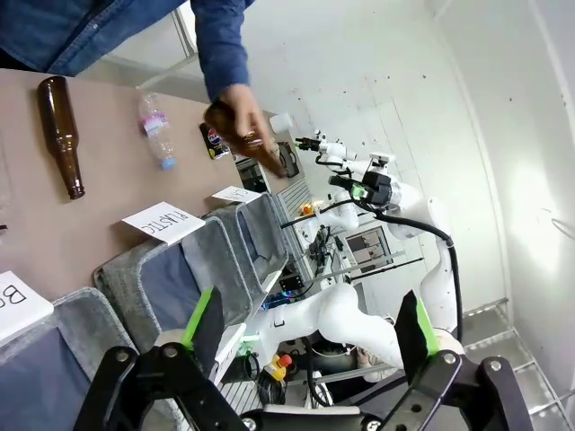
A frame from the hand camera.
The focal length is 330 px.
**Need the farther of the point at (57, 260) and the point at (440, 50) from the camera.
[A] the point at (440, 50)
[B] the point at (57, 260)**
[A]

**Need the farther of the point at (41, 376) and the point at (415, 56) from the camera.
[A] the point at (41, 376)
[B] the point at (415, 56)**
[B]

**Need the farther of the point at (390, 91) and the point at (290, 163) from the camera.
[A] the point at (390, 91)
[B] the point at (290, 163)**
[A]

